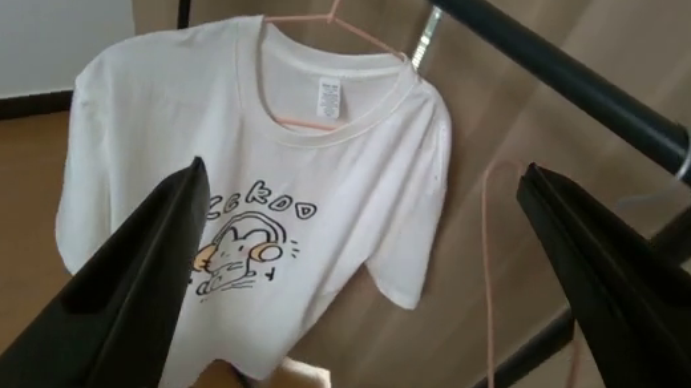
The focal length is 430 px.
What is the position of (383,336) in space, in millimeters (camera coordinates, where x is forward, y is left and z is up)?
(982, -90, -330)

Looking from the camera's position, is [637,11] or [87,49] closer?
[637,11]

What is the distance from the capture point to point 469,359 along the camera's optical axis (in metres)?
0.802

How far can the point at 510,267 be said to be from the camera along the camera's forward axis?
0.684 meters

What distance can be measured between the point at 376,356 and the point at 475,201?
530 mm

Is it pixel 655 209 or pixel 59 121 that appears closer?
pixel 655 209

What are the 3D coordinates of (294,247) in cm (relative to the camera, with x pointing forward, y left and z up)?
(68.6, 8.0, -8.7)

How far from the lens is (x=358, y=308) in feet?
3.425

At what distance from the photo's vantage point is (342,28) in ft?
2.626

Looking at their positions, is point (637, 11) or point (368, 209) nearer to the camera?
point (637, 11)

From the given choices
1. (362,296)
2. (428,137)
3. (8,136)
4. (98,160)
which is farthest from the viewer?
(8,136)

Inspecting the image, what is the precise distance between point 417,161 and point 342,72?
17.5 cm

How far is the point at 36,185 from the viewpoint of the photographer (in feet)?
4.860

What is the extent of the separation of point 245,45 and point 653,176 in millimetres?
474

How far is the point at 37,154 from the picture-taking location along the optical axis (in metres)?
1.570

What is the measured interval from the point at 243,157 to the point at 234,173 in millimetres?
24

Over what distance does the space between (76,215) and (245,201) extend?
20.1cm

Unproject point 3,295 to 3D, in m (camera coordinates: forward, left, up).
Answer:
(1.198, 0.986, -0.294)

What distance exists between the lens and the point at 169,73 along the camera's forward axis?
441 millimetres

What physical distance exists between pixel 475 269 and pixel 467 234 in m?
0.072

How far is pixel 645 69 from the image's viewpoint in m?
0.473

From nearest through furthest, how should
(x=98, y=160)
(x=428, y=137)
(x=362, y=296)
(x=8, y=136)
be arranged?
(x=98, y=160), (x=428, y=137), (x=362, y=296), (x=8, y=136)

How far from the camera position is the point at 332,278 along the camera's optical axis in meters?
0.731
